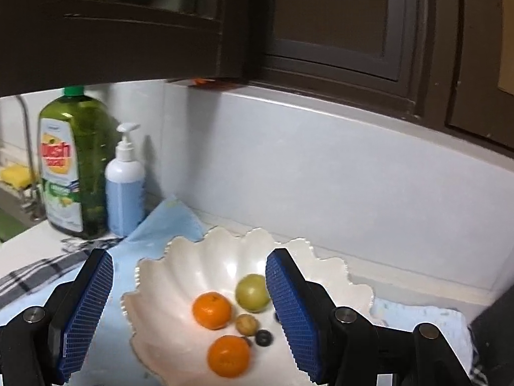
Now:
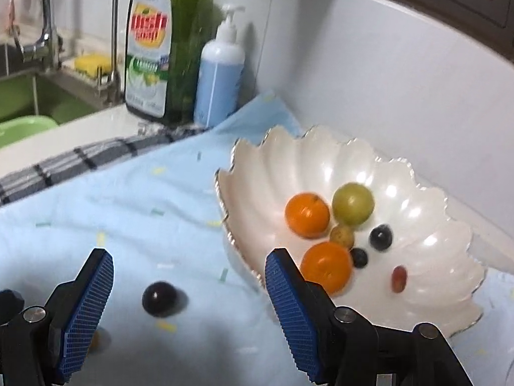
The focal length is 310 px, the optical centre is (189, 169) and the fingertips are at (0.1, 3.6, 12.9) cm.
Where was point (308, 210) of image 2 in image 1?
[209, 309]
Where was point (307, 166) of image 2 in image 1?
[210, 265]
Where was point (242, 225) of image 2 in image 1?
[153, 331]
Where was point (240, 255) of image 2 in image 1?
[152, 362]
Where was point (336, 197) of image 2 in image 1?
[237, 289]
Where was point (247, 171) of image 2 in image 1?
[152, 285]
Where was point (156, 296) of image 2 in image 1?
out of view
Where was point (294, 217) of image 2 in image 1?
[199, 316]
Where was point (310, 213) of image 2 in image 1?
[212, 310]
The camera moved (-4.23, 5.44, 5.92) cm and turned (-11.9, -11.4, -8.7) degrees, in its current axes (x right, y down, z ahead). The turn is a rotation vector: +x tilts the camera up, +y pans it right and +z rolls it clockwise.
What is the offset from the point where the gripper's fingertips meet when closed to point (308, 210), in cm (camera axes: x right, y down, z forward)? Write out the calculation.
In image 1: (209, 309)
Lens distortion: too large to triangulate
Estimated depth ≈ 27.5 cm
Right of the camera ≈ 11.2 cm
Down from the camera ≈ 3.8 cm
Offset = (right, down, depth) - fingertips = (11.2, 3.8, 27.5) - (0.1, 3.6, 12.9) = (11.1, 0.2, 14.6) cm
Between the fingers? no
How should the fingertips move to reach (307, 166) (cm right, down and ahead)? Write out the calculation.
In image 1: (210, 265)
Lens distortion: too large to triangulate
Estimated depth ≈ 34.7 cm
Right of the camera ≈ 14.0 cm
Down from the camera ≈ -0.4 cm
Offset = (right, down, depth) - fingertips = (14.0, -0.4, 34.7) - (0.1, 3.6, 12.9) = (13.9, -4.0, 21.8) cm
Between the fingers? no
